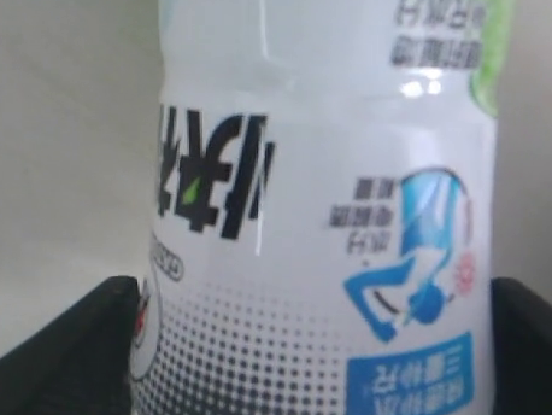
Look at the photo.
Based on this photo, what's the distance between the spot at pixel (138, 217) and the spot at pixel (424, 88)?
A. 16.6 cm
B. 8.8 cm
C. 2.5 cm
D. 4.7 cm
B.
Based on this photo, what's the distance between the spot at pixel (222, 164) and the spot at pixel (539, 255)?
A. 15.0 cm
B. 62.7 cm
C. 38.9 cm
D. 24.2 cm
A.
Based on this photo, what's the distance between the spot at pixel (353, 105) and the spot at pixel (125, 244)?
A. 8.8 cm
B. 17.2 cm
A.
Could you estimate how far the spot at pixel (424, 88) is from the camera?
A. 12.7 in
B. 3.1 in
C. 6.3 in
B.
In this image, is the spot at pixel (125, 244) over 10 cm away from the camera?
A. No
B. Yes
B.
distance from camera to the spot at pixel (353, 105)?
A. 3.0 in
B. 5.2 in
A.
